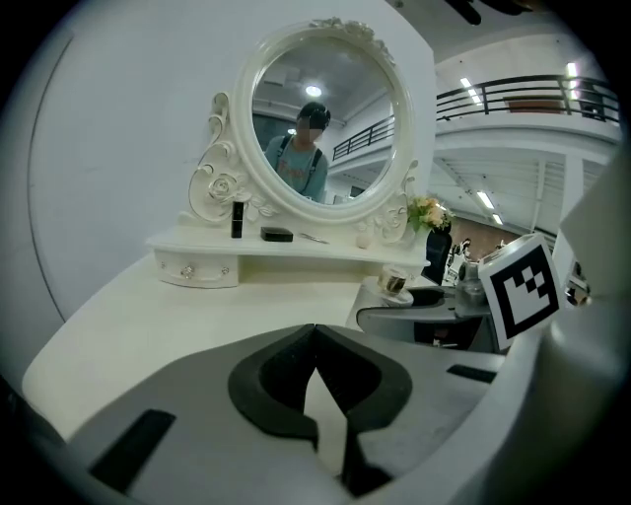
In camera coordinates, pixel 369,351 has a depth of 7 cm.
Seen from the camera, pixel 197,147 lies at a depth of 24 cm.
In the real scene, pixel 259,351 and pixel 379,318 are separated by 11 cm, point to point.
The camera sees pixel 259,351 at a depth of 7 cm.
